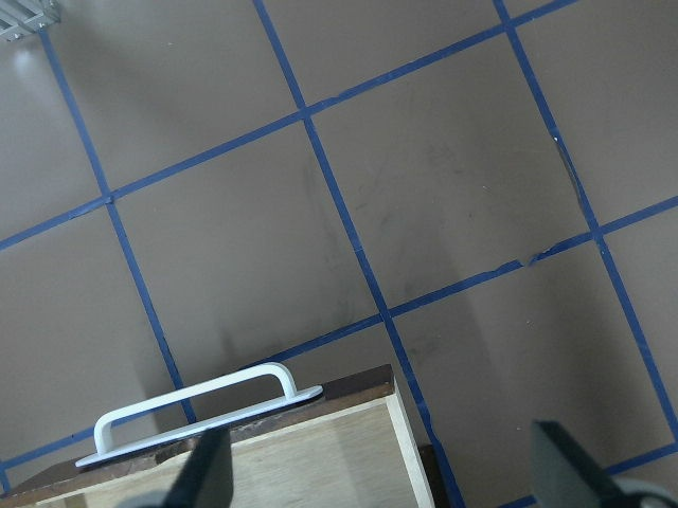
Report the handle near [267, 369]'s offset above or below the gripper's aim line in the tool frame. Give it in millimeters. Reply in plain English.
The up/down move of the end effector in its own frame that lines it up with the handle near [267, 369] is 53 mm down.

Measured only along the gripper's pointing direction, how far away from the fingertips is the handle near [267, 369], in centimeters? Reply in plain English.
The forward offset of the handle near [267, 369] from the gripper's fingertips along the gripper's pointing direction is 22.2 cm.

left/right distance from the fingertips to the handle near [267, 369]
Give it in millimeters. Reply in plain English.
The TCP must translate sideways to align with the handle near [267, 369], by 71 mm left.

